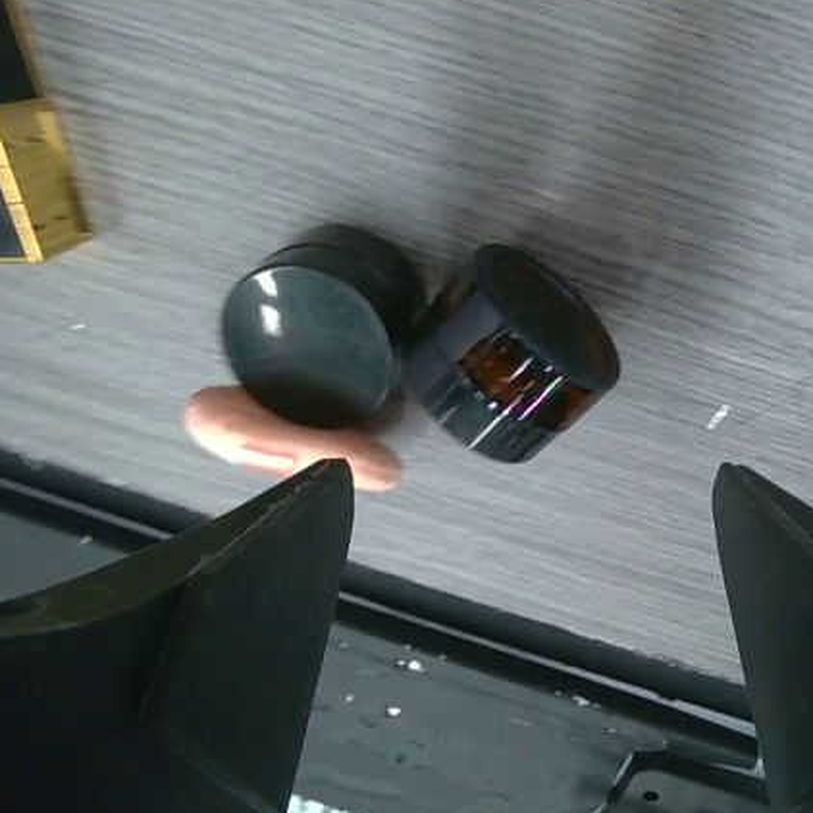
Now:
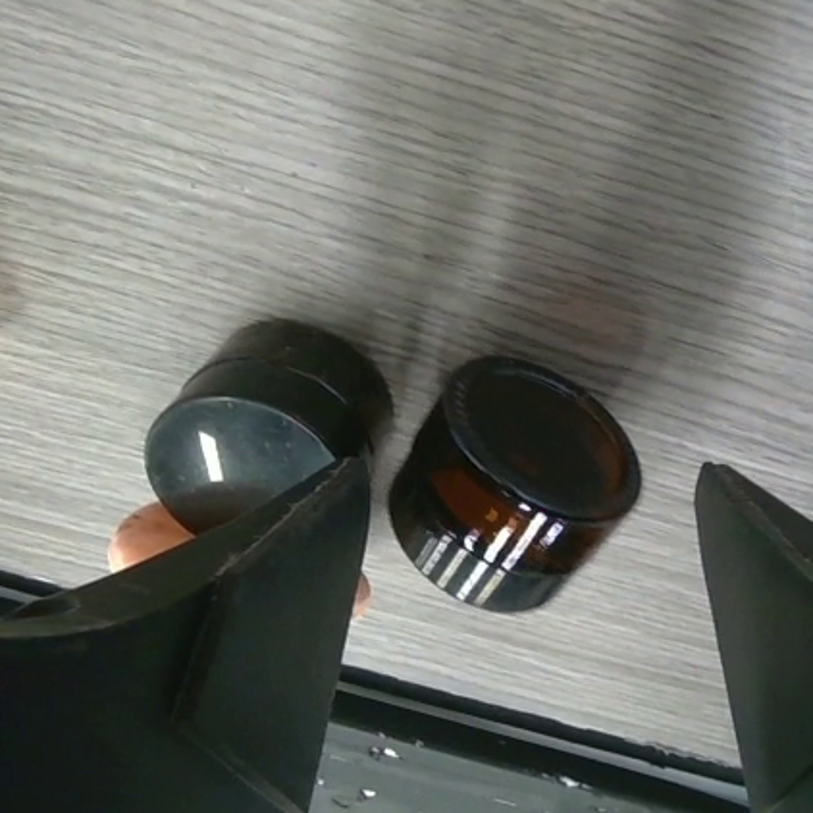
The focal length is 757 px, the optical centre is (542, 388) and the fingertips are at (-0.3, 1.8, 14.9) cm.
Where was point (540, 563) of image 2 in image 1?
[533, 417]
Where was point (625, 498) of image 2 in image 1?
[610, 372]
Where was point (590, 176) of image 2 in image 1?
[597, 90]
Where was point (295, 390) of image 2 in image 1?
[347, 266]
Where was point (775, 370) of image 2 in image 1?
[760, 268]
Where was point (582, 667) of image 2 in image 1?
[593, 572]
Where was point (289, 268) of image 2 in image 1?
[345, 177]
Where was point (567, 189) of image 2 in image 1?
[578, 102]
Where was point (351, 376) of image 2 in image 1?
[392, 267]
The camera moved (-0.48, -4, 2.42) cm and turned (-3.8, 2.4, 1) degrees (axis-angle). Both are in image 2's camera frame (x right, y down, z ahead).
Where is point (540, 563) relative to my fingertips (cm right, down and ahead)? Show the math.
Match in image 1: (533, 417)
Lens distortion: small
Corrected for the turn = (533, 417) rotated by (3.8, -2.4, -1) degrees = (501, 367)
Parallax in y = 367 - 563 = -196 px
Pixels from centre = 367 - 388 = -21 px
Depth = (focal length * move down - pixels from centre * move ahead) / parallax = (757 * (-4) - (-21) * 2.42) / (-196) = (-3028 - (-50.82)) / (-196) = -2977.18 / (-196) = 15.2 cm
Right of the camera = (x - centre x) * depth / focal length = (540 - 542) * 15.2 / 757 = 0.0 cm
Down from the camera = (y - centre y) * depth / focal length = (563 - 388) * 15.2 / 757 = 3.5 cm
Offset = (right, down, depth) - fingertips = (0.0, 3.5, 15.2) - (-0.3, 1.8, 14.9) = (0.3, 1.7, 0.3) cm
If I closed now, would that point be between the fingertips? maybe
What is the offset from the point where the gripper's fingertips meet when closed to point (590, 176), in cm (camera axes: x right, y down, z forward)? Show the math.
Match in image 1: (597, 90)
Lens distortion: small
Corrected for the turn = (597, 90) rotated by (3.8, -2.4, -1) degrees = (561, 30)
Parallax in y = 30 - 176 = -146 px
Pixels from centre = 30 - 388 = -358 px
Depth = (focal length * move down - pixels from centre * move ahead) / parallax = (757 * (-4) - (-358) * 2.42) / (-146) = (-3028 - (-866.36)) / (-146) = -2161.64 / (-146) = 14.8 cm
Right of the camera = (x - centre x) * depth / focal length = (590 - 542) * 14.8 / 757 = 0.9 cm
Down from the camera = (y - centre y) * depth / focal length = (176 - 388) * 14.8 / 757 = -4.1 cm
Offset = (right, down, depth) - fingertips = (0.9, -4.1, 14.8) - (-0.3, 1.8, 14.9) = (1.2, -5.9, -0.1) cm
If I closed now, would that point be between the fingertips? no
